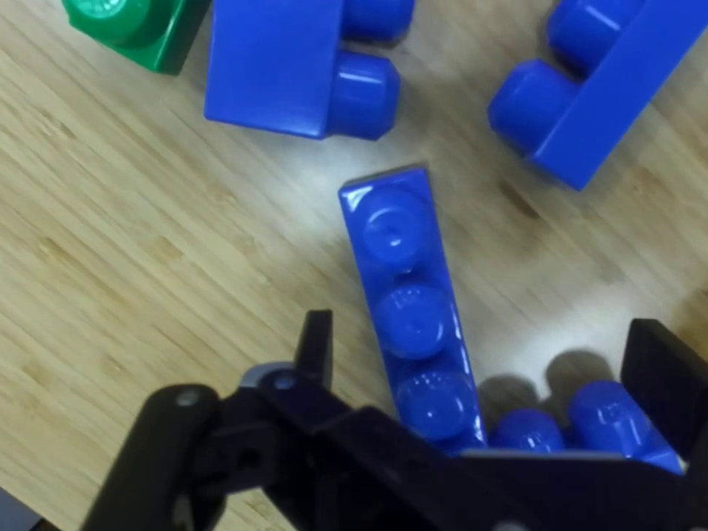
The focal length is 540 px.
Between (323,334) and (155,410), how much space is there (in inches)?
1.84

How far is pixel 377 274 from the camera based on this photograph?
0.603ft

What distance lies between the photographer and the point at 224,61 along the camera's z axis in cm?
16.2

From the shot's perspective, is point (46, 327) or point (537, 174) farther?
point (46, 327)

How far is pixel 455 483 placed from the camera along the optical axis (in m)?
0.077

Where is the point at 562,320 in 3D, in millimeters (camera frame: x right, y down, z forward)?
(82, 22, 207)

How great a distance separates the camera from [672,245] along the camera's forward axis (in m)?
0.197

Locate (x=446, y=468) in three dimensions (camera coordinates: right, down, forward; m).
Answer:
(0.014, 0.031, 0.082)

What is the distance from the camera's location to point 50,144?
0.665 ft

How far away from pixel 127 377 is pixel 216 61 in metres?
0.131

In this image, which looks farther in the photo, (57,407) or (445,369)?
(57,407)

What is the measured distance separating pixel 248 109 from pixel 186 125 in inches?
1.74

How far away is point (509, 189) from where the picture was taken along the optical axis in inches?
7.74

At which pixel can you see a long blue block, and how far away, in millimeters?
(417,318), 171 millimeters

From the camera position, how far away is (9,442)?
0.232m

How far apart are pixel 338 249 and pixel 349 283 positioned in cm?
1.4

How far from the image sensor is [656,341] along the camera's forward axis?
13.8 centimetres
